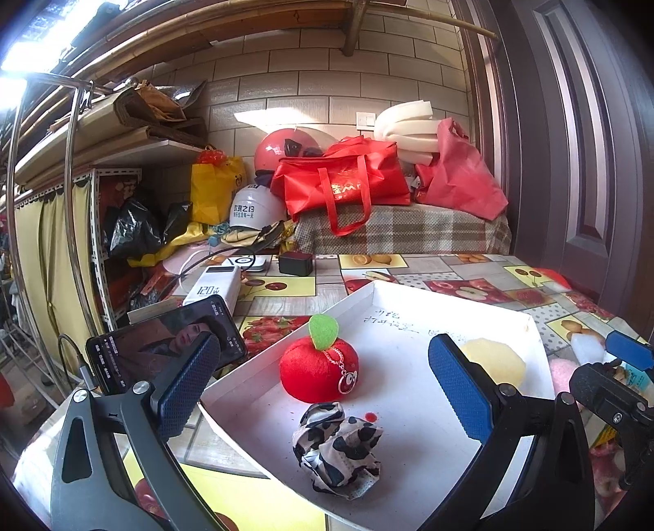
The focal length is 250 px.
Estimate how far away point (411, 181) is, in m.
0.862
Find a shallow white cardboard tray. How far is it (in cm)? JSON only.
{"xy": [527, 322], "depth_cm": 25.3}
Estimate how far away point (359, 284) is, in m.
0.480
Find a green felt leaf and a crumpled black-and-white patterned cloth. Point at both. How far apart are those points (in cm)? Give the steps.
Green felt leaf: at (323, 332), depth ≈ 21.6 cm
Crumpled black-and-white patterned cloth: at (336, 448), depth ≈ 10.9 cm
Difference in the image plane ≈ 4.0 cm
Depth difference = 21.6 − 10.9 = 10.7 cm
Distance = √(difference in the image plane² + depth difference²) = √(4.0² + 10.7²) = 11.4 cm
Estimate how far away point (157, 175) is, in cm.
91.4
